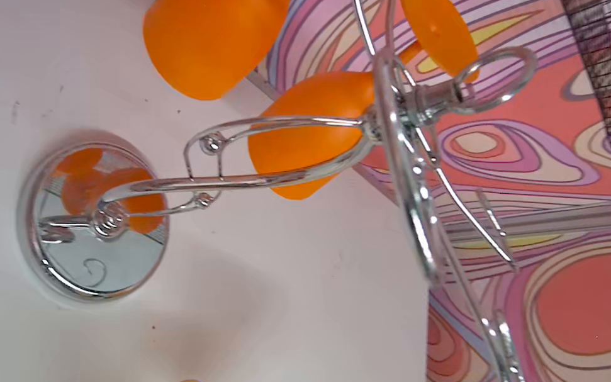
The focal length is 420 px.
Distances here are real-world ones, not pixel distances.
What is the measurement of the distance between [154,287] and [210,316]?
81 mm

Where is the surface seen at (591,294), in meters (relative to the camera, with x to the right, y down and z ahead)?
(0.486, 0.170, 0.811)

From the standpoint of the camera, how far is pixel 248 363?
51.7cm

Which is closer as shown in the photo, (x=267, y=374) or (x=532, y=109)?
(x=267, y=374)

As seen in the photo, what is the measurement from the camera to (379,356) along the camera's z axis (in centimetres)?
74.2

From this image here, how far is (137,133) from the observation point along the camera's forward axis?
44.9cm

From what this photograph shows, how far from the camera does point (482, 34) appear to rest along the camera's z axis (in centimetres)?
56.2

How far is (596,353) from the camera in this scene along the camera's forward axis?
770mm

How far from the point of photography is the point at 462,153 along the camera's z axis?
77.5 cm

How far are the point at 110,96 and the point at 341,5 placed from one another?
0.30m

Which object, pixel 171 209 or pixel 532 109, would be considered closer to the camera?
pixel 171 209

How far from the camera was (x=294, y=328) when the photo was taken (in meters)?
0.59

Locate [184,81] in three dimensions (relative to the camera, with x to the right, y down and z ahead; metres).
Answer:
(-0.088, -0.073, 0.294)

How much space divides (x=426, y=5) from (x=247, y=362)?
0.41 meters

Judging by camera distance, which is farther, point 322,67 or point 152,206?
point 322,67

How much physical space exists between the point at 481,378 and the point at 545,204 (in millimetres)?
331

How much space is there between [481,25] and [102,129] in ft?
1.51

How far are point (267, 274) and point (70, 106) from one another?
1.025 ft

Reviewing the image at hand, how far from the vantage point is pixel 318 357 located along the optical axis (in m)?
0.62

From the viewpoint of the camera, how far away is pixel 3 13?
0.36 m

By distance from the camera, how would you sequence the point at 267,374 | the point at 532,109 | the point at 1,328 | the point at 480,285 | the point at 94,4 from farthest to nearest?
the point at 480,285 → the point at 532,109 → the point at 267,374 → the point at 94,4 → the point at 1,328

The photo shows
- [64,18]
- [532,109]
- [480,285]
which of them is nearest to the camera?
[64,18]

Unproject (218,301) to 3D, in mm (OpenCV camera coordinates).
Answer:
(-108, 124, 497)
